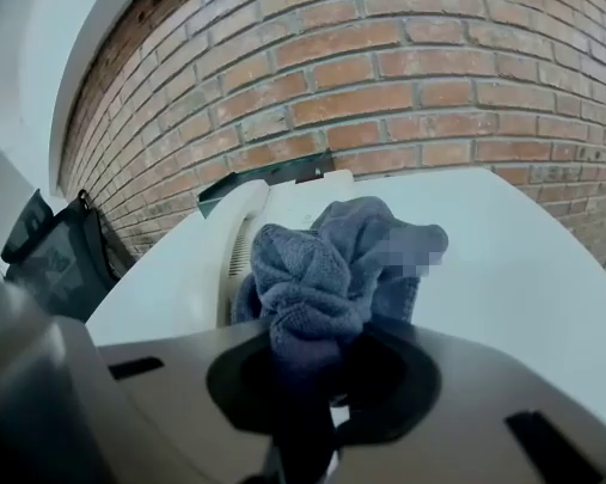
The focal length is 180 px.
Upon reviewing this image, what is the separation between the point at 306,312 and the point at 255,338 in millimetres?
27

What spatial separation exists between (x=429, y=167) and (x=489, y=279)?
263 mm

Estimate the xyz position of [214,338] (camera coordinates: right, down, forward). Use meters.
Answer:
(-0.039, 0.042, 0.073)

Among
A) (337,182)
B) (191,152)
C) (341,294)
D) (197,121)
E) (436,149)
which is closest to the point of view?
(341,294)

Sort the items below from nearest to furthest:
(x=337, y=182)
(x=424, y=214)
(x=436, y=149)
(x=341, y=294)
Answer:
(x=341, y=294)
(x=337, y=182)
(x=424, y=214)
(x=436, y=149)

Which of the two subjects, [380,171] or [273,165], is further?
[273,165]

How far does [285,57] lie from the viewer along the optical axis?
0.234m

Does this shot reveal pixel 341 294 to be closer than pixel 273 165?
Yes

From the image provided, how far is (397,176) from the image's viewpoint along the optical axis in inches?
12.60

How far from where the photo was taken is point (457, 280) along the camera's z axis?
13.7 centimetres

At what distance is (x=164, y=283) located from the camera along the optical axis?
0.277 meters

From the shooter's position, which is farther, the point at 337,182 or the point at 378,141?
the point at 378,141

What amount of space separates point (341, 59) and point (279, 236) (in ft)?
1.107

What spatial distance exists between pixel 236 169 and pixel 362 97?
324 mm

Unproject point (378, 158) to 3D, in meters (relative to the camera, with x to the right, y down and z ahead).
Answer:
(0.146, -0.164, 0.310)

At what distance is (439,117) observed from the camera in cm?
22.5

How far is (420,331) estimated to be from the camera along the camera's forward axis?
0.069 m

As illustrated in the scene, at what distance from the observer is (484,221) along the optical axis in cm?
16.5

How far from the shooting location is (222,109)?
0.325 meters

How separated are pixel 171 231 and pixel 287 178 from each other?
0.417 meters

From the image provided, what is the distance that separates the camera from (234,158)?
0.395 metres

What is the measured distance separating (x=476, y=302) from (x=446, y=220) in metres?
0.122

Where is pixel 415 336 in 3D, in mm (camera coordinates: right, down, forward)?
(47, 42, 65)
